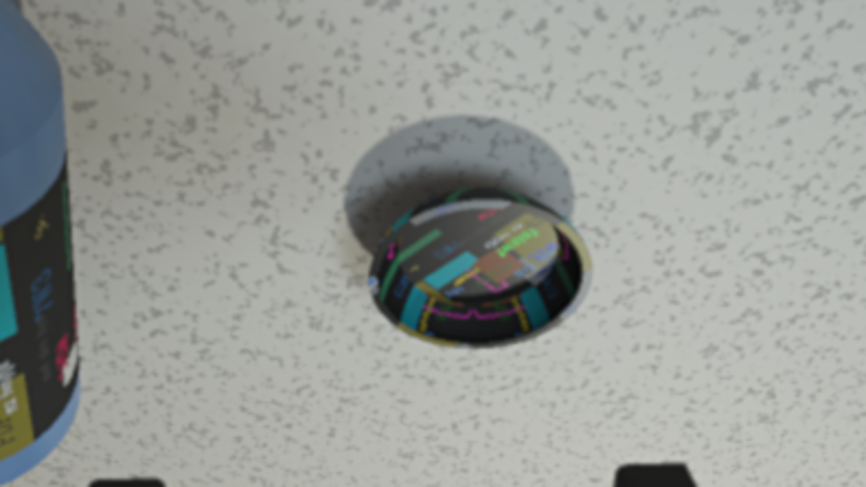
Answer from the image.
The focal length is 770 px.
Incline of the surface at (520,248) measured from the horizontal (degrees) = 0°
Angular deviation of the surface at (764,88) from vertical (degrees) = 90°
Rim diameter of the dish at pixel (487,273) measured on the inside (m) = 0.063 metres
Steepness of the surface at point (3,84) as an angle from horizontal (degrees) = 77°
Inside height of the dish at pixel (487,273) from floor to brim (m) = 0.012 metres
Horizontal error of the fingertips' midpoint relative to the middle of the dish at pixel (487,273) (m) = 0.055 metres
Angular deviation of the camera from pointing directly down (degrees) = 46°
